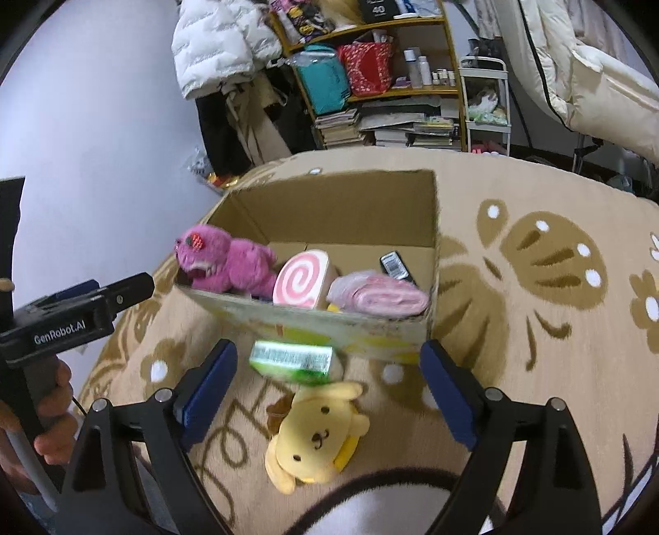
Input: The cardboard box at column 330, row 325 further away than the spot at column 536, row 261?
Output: no
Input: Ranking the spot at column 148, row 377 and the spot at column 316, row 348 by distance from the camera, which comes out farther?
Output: spot at column 148, row 377
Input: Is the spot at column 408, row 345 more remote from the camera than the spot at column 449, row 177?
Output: no
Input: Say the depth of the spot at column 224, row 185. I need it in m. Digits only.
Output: 1.176
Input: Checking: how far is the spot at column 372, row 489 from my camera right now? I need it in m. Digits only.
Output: 0.154
